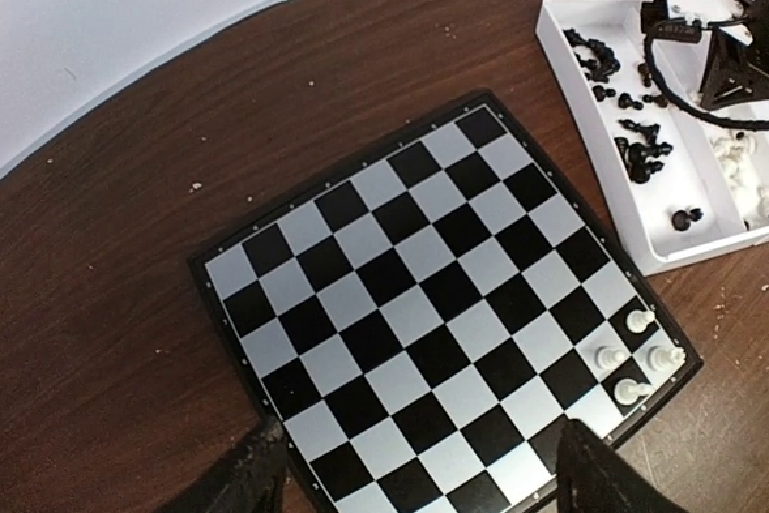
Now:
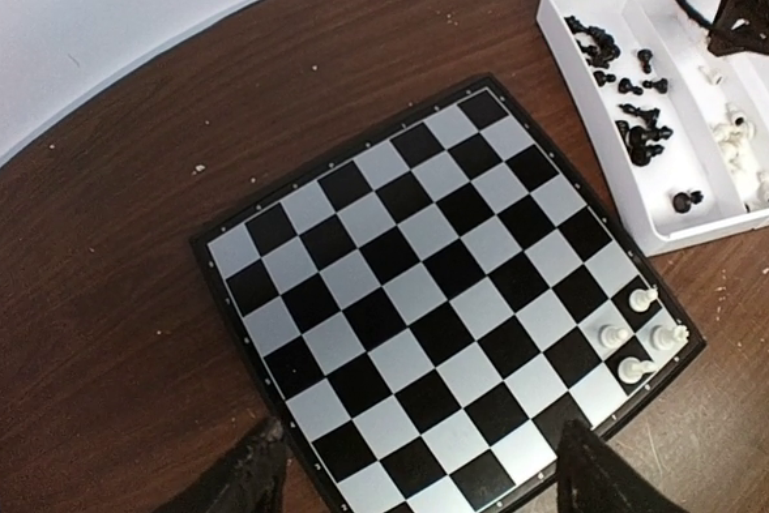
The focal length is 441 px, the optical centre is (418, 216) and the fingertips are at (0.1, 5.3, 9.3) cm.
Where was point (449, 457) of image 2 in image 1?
[445, 478]
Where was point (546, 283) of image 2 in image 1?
[543, 305]
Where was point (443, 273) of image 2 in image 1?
[439, 295]
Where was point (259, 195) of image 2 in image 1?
[255, 214]
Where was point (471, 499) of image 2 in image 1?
out of view
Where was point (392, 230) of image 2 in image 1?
[388, 252]
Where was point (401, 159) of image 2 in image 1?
[398, 179]
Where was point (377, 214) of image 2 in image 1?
[374, 236]
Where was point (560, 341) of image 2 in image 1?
[556, 363]
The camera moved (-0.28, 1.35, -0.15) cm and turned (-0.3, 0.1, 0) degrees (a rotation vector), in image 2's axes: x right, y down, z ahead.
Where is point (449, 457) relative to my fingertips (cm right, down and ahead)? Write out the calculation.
In image 1: (445, 478)
Lens distortion: too large to triangulate
Estimated depth ≈ 24.7 cm
Right of the camera ≈ 1.9 cm
Down from the camera ≈ 15.0 cm
Offset = (right, down, depth) - fingertips = (1.9, 15.0, 24.7) - (0.1, 5.3, 9.3) = (1.8, 9.7, 15.4) cm
Would closing now pinch that exact spot? no
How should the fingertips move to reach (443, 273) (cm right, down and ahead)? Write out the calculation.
In image 1: (439, 295)
Lens distortion: small
With the camera's turn undone = (439, 295) rotated by (0.3, -0.1, 0) degrees = (438, 293)
Parallax in y = 293 - 273 = 20 px
Pixels from centre = 293 - 216 = 77 px
Depth = (focal length × move down - pixels from centre × move ahead) / parallax = (441 × 1.35 - 77 × (-0.15)) / 20 = (595.35 - (-11.55)) / 20 = 606.9 / 20 = 30.3 cm
Right of the camera = (x - centre x) × depth / focal length = (443 - 418) × 30.3 / 441 = 1.7 cm
Down from the camera = (y - centre y) × depth / focal length = (273 - 216) × 30.3 / 441 = 3.9 cm
Offset = (right, down, depth) - fingertips = (1.7, 3.9, 30.3) - (0.1, 5.3, 9.3) = (1.6, -1.4, 21.0) cm
Would closing now pinch that exact spot? no
